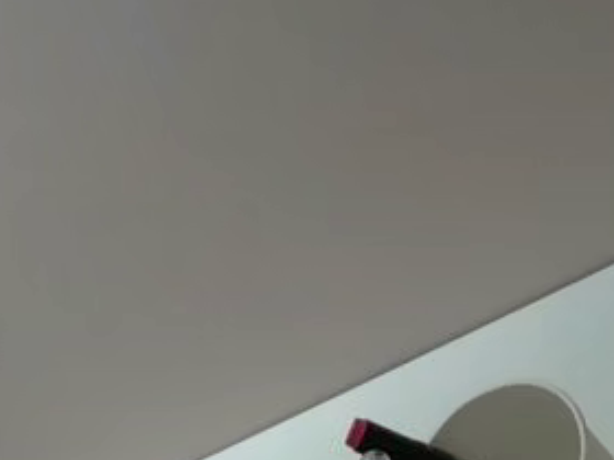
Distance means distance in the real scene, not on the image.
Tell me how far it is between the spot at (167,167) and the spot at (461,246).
191 mm or so.

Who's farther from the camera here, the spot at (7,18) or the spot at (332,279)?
The more distant is the spot at (332,279).

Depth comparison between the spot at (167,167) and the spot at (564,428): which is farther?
My answer is the spot at (167,167).

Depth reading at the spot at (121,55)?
The spot at (121,55) sits about 488 mm away.

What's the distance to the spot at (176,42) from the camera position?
The spot at (176,42) sits about 478 mm away.

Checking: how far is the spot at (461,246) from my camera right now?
It's about 549 mm away.

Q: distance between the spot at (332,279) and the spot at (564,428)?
Just about 247 mm.

